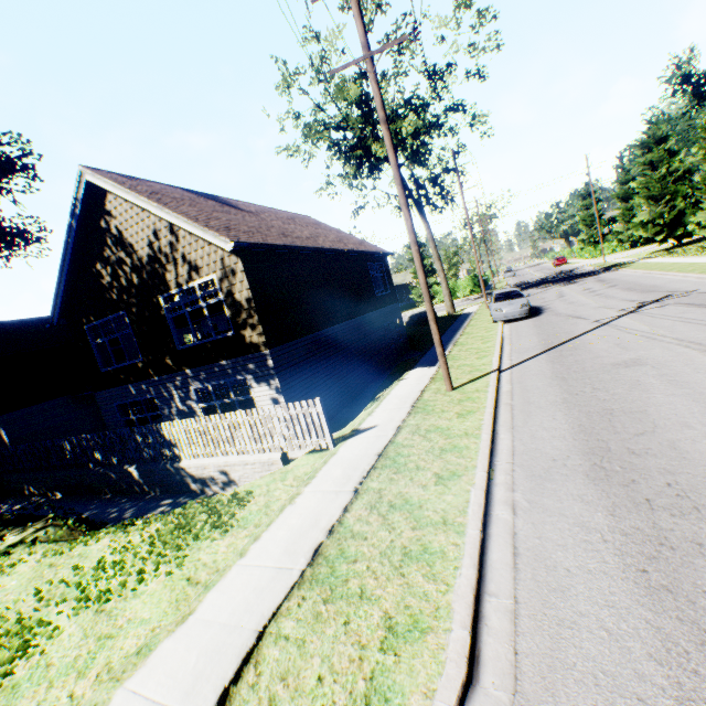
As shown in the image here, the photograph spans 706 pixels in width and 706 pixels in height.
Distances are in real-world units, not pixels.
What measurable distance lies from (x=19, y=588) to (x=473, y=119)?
102 feet

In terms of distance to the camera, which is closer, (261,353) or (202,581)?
(202,581)

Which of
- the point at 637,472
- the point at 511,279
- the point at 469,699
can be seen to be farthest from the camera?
the point at 511,279

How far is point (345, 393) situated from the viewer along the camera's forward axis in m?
15.6

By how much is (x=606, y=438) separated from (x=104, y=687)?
287 inches

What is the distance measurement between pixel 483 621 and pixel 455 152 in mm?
30547

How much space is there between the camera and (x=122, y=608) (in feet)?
16.1

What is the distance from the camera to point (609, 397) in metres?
7.13

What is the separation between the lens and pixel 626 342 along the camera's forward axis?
10.3 meters

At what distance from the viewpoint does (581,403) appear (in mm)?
7234

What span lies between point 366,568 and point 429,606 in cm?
94

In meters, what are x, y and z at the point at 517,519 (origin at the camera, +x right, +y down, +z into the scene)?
(2.11, 2.13, 4.52)

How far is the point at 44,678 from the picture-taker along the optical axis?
407 cm

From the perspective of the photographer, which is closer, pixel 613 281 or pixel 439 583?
pixel 439 583

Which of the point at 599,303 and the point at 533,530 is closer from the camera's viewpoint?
the point at 533,530

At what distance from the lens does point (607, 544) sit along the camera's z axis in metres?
3.79

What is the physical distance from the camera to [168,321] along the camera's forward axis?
1303 centimetres

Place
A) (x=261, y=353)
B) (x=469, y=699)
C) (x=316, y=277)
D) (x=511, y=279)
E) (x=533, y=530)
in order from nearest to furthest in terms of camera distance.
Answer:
(x=469, y=699)
(x=533, y=530)
(x=261, y=353)
(x=316, y=277)
(x=511, y=279)

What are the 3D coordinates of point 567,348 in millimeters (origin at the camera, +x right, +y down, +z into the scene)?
(6914, -160, 11375)

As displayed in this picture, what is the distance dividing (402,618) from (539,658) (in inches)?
47.2

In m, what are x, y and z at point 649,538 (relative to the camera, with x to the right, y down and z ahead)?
(3.11, 1.95, 3.71)

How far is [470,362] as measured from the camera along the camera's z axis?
12.6m

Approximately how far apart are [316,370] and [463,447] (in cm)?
816
